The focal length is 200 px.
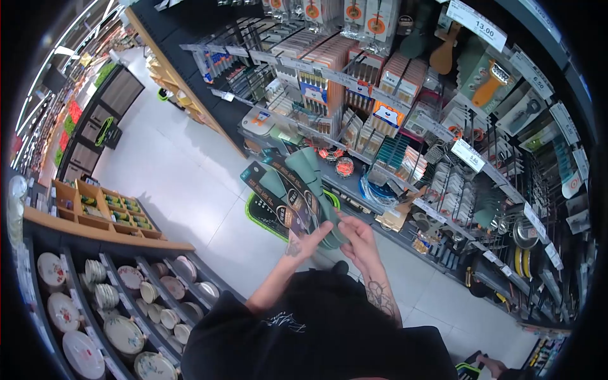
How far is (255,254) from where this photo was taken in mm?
1483

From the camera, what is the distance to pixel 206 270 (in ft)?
4.536

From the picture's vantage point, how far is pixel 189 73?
0.765 meters

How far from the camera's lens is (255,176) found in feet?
1.145

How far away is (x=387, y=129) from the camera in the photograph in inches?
26.60

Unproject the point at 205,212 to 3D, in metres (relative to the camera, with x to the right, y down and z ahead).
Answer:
(-0.900, 0.172, 1.603)

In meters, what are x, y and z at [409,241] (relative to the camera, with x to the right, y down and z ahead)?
(0.772, 0.357, 1.277)

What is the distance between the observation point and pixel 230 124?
1.296 metres

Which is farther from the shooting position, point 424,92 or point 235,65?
point 235,65

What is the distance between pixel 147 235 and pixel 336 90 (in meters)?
1.810

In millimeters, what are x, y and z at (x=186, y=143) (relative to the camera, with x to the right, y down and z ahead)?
(-1255, -529, 1749)

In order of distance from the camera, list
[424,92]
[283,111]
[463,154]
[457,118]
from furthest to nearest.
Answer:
[283,111]
[424,92]
[457,118]
[463,154]

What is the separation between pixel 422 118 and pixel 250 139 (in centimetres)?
123.2

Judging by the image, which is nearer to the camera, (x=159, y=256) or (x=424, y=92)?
(x=424, y=92)

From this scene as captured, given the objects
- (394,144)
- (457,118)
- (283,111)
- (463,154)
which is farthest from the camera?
(283,111)

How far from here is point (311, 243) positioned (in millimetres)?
368

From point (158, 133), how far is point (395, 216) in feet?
8.932

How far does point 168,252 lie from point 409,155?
1705mm

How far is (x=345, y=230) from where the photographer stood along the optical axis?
394 mm

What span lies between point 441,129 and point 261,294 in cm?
55.3

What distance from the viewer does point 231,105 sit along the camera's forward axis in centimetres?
114.4

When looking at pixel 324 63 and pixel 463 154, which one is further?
pixel 324 63

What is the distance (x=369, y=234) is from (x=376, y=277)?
99 millimetres
